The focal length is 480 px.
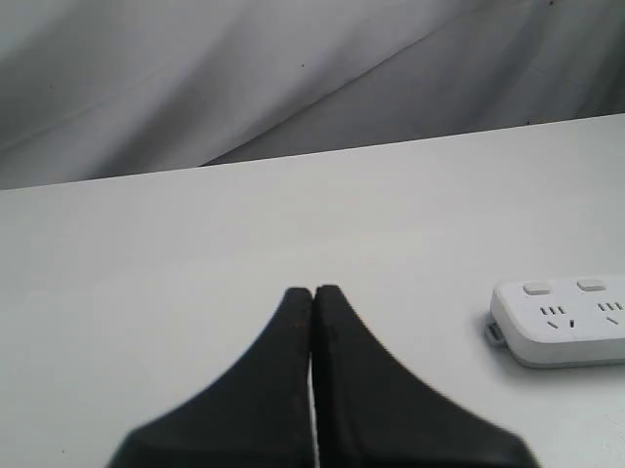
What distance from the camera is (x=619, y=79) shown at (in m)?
1.063

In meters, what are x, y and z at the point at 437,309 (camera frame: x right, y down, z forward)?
(0.105, 0.081, 0.399)

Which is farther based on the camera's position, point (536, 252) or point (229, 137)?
point (229, 137)

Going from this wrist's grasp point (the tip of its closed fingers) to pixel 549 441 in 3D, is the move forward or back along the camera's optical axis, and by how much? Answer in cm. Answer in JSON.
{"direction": "forward", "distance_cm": 17.0}

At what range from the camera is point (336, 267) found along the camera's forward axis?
1.514ft

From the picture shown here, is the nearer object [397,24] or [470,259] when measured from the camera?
[470,259]

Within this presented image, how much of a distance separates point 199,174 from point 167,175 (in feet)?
0.153

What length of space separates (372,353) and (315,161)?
24.40 inches

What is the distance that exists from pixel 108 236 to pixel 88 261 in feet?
0.163

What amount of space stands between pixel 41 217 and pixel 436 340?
1.626ft

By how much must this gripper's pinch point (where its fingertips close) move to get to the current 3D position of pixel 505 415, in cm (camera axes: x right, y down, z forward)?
(12.2, 9.7, 18.8)

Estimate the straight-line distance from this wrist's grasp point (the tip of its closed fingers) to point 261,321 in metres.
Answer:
0.293

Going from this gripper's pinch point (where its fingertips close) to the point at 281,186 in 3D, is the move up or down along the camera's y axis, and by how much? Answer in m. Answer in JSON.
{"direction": "up", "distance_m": 0.066}

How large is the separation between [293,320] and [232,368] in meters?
0.020

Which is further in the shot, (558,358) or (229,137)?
(229,137)

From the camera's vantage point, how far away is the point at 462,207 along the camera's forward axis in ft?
1.787

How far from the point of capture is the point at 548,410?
0.307 meters

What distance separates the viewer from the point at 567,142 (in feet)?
2.231

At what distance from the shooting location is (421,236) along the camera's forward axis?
49.9 cm

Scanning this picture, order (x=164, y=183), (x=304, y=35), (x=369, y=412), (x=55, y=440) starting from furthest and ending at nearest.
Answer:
(x=304, y=35)
(x=164, y=183)
(x=55, y=440)
(x=369, y=412)

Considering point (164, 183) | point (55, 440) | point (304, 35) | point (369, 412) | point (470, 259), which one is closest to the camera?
point (369, 412)

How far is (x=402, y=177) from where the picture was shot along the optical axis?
2.045ft

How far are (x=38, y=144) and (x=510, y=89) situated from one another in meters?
0.961

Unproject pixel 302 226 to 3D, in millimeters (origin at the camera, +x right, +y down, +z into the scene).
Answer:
(-10, 16, 536)

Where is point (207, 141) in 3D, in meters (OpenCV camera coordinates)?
(-0.202, -0.139, 0.943)

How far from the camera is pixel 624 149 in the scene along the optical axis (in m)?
0.646

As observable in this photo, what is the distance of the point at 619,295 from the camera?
0.353 metres
